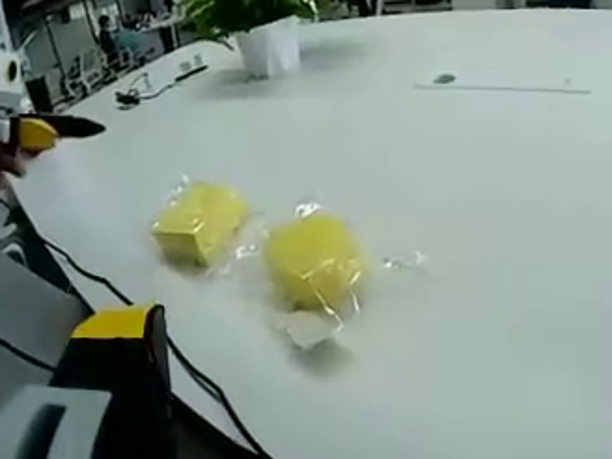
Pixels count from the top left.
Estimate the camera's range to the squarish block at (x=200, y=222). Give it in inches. Estimated at 15.7 inches.
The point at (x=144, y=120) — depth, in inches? About 37.2 inches.
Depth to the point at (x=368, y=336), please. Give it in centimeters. 27.9 centimeters, roughly.
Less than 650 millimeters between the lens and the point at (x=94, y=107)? no
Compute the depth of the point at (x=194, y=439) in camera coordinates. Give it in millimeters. Maybe 248 millimeters.
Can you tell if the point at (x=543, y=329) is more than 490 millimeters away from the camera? no
